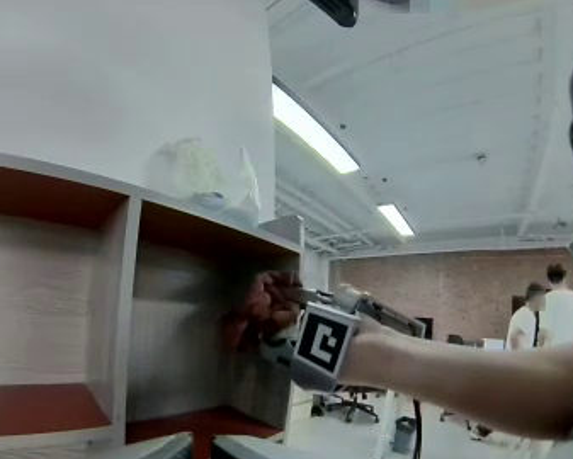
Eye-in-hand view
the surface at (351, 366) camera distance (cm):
21.1
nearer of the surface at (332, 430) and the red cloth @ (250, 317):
red cloth @ (250, 317)
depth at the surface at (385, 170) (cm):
325.0
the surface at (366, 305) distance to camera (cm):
27.6
